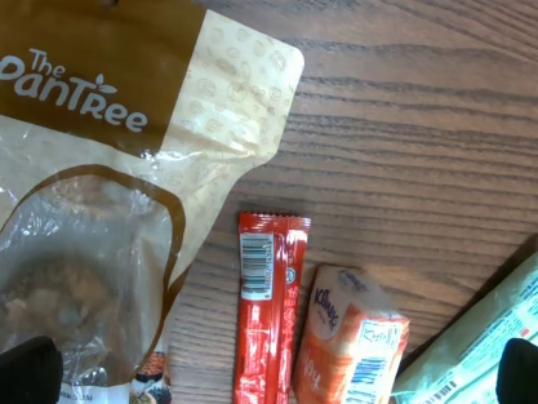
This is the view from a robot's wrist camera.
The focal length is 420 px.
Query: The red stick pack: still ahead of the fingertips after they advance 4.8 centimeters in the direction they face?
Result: Yes.
